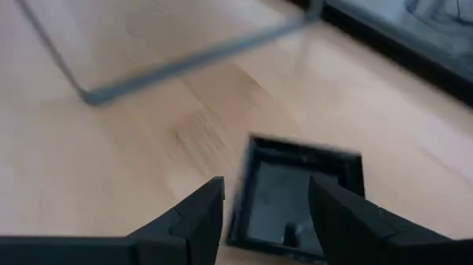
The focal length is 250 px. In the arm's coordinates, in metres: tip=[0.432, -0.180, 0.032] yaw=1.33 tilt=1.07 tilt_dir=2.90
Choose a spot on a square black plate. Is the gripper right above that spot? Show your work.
Square black plate: at (271, 200)
Going straight down, the gripper lands at: (260, 218)
Offset right in the image ≈ 0.006 m
Offset up in the image ≈ 0.010 m
Image right, in the arm's axes = (cos(yaw), sin(yaw)) = (cos(1.33), sin(1.33)) = (0.238, 0.971)
Image up, in the arm's axes = (-sin(yaw), cos(yaw)) = (-0.971, 0.238)
Move = offset right · image right + offset up · image up = 0.006 · (0.238, 0.971) + 0.010 · (-0.971, 0.238) = (-0.008, 0.008) m
Goal = tip + move = (0.432, -0.180) + (-0.008, 0.008) = (0.424, -0.172) m
Distance to move = √((-0.008)² + 0.008²) = 0.011 m
Lined up (within 0.02 m)? 0.011 < 0.02, so yes
